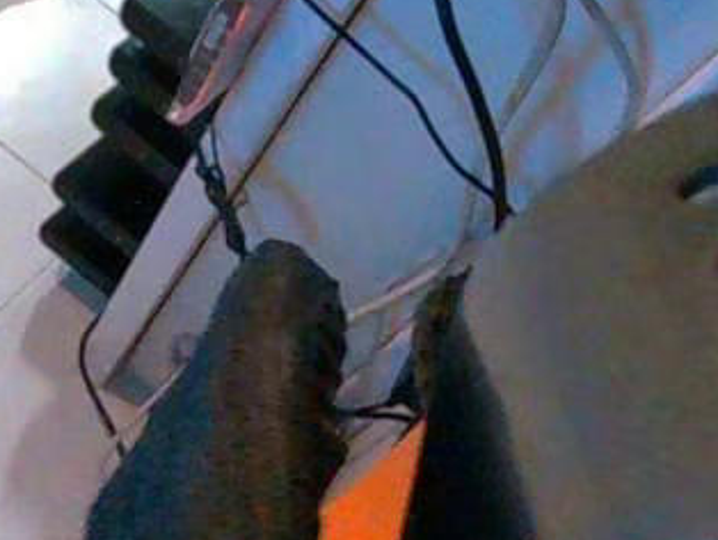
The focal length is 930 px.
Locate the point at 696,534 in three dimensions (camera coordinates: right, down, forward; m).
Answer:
(0.022, 0.017, 0.062)

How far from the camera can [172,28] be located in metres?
0.646

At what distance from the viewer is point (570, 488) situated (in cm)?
7.0

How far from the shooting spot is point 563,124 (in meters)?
0.511

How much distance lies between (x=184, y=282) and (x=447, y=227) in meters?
0.281

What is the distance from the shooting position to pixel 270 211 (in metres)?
0.666

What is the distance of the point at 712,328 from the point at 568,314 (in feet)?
0.037

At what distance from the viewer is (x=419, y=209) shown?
23.17 inches

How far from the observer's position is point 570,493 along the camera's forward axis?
0.070 metres

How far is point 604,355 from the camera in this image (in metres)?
0.071

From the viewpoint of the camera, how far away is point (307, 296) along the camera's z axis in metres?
0.086

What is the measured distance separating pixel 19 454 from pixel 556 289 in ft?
2.855

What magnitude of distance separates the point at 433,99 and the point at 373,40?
0.049m

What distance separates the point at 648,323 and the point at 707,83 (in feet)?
1.396

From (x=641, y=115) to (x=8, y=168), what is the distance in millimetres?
722

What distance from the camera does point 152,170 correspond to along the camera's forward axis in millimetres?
772

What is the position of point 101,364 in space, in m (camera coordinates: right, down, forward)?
(-0.252, 0.092, 0.891)

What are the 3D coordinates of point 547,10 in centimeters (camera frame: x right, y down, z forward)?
(9.7, -13.4, 46.8)
